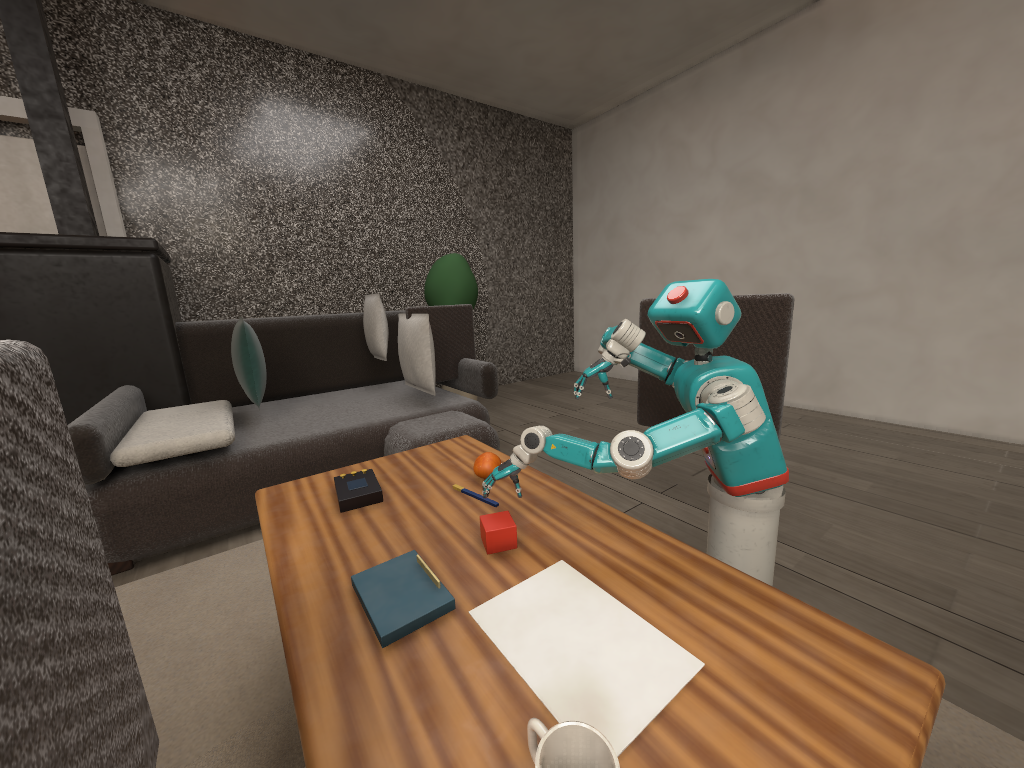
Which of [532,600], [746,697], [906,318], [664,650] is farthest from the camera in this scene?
[906,318]

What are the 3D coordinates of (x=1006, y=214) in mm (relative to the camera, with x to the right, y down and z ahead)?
(2905, -996, 2312)

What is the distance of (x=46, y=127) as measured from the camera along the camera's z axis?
2093 millimetres

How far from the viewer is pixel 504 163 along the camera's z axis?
4328 mm

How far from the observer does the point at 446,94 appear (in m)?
3.84

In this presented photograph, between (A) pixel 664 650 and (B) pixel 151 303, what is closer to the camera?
(A) pixel 664 650

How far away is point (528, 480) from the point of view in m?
1.17

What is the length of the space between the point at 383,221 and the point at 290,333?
153.6cm

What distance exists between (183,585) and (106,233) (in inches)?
97.94

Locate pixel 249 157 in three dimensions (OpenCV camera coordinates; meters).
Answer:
(-2.015, -1.739, 3.021)

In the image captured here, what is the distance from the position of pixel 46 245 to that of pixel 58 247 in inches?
1.55

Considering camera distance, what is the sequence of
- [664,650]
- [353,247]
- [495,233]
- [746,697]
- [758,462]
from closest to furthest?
[746,697] → [664,650] → [758,462] → [353,247] → [495,233]

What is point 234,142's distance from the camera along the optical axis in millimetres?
2956

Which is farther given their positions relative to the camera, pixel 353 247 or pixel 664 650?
pixel 353 247

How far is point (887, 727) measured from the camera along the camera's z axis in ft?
1.56

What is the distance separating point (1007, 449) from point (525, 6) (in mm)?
4185

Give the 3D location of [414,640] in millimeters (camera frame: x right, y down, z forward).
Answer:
(-156, 410, 630)

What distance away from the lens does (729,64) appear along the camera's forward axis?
3.34 metres

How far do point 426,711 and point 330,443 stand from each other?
1.65m

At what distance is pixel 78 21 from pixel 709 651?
438.9cm

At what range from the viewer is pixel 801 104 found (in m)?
2.99

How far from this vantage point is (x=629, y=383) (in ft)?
14.83
